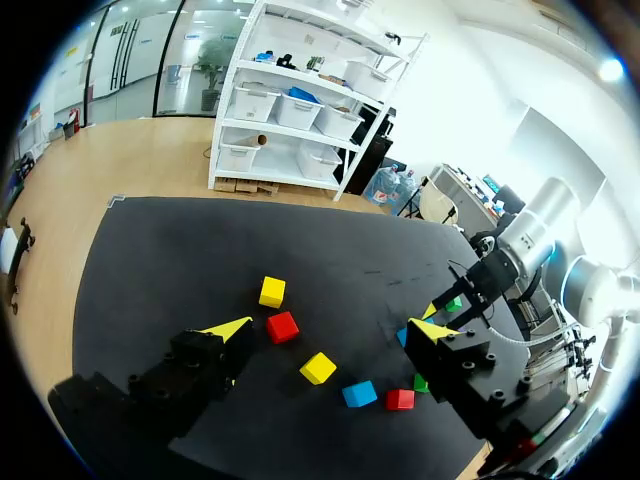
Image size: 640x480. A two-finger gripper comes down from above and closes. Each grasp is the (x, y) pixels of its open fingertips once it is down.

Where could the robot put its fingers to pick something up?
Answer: [[328, 387], [377, 406]]

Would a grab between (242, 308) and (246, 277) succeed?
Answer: No

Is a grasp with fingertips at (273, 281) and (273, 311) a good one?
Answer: Yes

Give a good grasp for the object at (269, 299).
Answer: [[253, 291], [287, 300]]

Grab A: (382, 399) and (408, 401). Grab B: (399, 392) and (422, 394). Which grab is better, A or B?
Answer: A

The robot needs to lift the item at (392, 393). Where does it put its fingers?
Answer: [[381, 414], [407, 386]]

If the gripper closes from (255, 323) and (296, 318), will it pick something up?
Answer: Yes

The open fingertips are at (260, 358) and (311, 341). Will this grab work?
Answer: No

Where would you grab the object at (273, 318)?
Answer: [[251, 323], [307, 335]]

